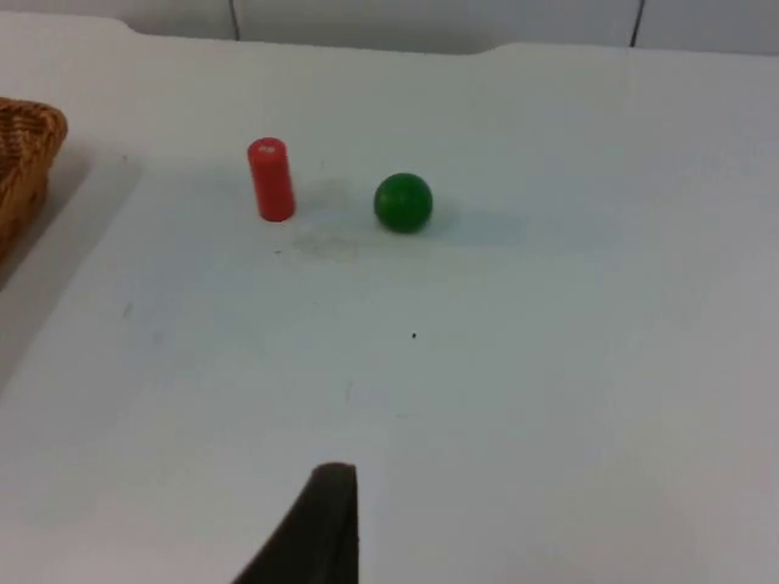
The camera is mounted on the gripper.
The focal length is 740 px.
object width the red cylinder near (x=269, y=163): 2.7 centimetres
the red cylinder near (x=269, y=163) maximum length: 6.4 centimetres
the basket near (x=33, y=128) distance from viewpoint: 58.3 centimetres
